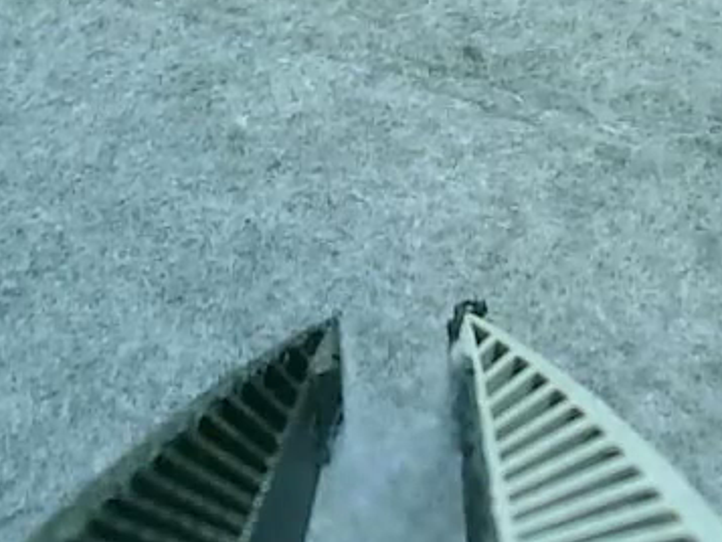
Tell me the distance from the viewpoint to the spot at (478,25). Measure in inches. 9.2 inches
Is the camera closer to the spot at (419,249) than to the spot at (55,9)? yes
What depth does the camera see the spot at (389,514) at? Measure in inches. 7.1 inches
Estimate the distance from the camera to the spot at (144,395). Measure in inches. 8.1 inches
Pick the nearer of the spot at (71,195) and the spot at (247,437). the spot at (247,437)
